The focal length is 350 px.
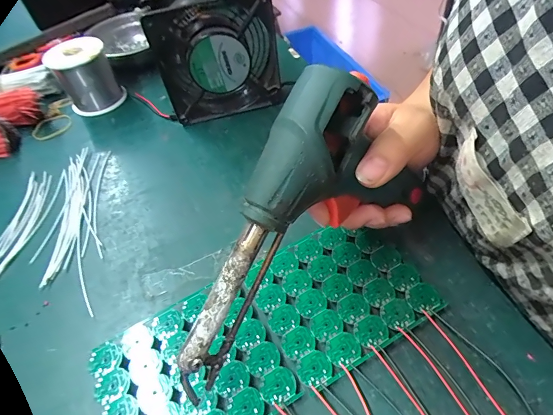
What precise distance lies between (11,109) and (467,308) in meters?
0.507

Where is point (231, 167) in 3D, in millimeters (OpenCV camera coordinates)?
(-45, -39, 348)

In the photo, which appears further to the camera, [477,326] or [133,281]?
[133,281]

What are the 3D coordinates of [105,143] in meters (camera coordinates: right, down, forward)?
(-0.192, -0.071, 0.395)

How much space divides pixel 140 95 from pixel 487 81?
1.325 feet

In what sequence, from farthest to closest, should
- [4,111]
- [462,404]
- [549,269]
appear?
1. [4,111]
2. [462,404]
3. [549,269]

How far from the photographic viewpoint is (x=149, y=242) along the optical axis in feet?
0.974

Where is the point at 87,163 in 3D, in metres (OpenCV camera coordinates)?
(-0.198, -0.046, 0.369)

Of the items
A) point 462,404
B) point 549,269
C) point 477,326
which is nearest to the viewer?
point 549,269

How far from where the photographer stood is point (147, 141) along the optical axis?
39.4 cm

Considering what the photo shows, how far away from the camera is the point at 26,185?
0.364 m

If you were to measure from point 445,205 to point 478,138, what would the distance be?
96mm

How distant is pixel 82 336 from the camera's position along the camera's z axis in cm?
24.6

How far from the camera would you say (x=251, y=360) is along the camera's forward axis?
220 mm

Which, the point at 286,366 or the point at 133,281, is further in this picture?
the point at 133,281

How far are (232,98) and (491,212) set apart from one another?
0.316 metres

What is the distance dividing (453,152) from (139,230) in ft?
0.829

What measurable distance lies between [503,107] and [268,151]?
11.2cm

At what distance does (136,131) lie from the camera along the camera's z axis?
1.338 feet

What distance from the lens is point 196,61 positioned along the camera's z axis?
1.131ft

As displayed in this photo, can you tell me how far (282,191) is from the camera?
16.8cm

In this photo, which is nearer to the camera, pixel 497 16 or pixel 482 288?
pixel 497 16

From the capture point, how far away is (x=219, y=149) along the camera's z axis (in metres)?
0.367
